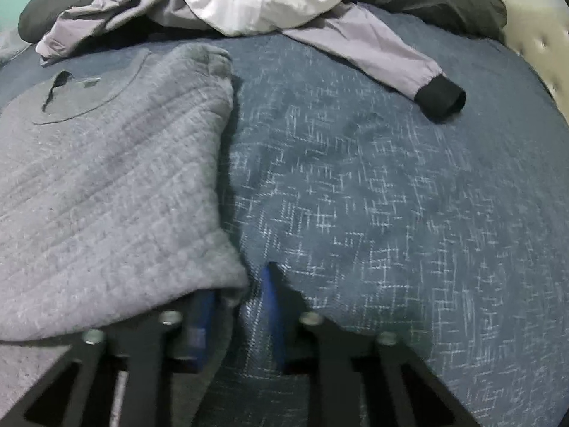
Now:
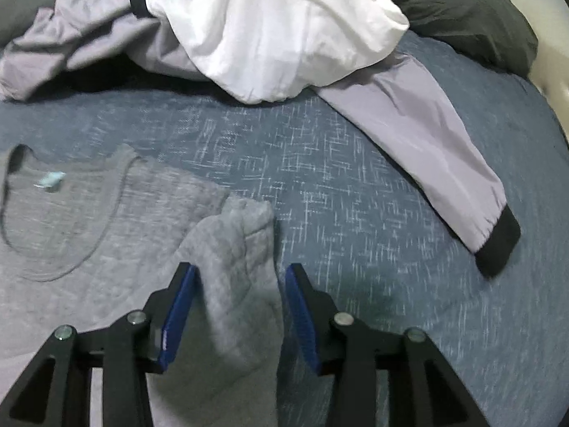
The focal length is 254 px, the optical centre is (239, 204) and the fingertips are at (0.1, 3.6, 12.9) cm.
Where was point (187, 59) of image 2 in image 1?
[190, 12]
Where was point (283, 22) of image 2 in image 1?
out of view
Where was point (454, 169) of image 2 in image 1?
[387, 55]
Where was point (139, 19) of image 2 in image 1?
out of view
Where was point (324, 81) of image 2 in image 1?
[284, 23]
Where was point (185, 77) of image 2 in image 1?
[189, 27]
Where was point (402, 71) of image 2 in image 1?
[347, 14]
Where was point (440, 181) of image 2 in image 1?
[370, 58]
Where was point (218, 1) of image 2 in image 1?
out of view
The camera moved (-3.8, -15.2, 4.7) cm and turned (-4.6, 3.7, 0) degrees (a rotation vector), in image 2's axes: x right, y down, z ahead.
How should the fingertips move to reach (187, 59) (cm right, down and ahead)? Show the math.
Match in image 1: (190, 12)
Lens distortion: too large to triangulate
Depth by eye: about 19.0 cm
Right of the camera: about -4.5 cm
Down from the camera: about -12.5 cm
From the fingertips = (right, down, depth) - fingertips = (-4.5, -12.5, 19.0) - (0.1, 3.6, 12.9) = (-4.6, -16.1, 6.1) cm
Would closing now pinch that exact spot? no
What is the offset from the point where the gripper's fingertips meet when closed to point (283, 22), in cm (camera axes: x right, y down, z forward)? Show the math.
Match in image 1: out of view, so can't triangulate
Depth by eye: about 16.9 cm
Right of the camera: about 3.6 cm
Down from the camera: about -15.0 cm
From the fingertips = (right, down, depth) - fingertips = (3.6, -15.0, 16.9) - (0.1, 3.6, 12.9) = (3.5, -18.6, 4.0) cm
Would closing now pinch that exact spot? no
